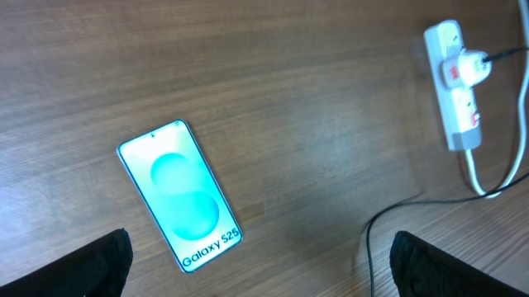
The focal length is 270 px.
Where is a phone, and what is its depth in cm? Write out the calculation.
Position in the image: (169, 172)
Edges: (149, 132), (214, 256)
Span in the image = sqrt((214 - 149)^2 + (256 - 132)^2) = 140 px
True span: about 14.2 cm
Distance from the camera = focal length * true span / span in the image = 270 * 14.2 / 140 = 27.4 cm
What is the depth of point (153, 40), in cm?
27.0
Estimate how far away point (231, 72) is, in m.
0.30
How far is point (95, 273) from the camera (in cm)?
7.5
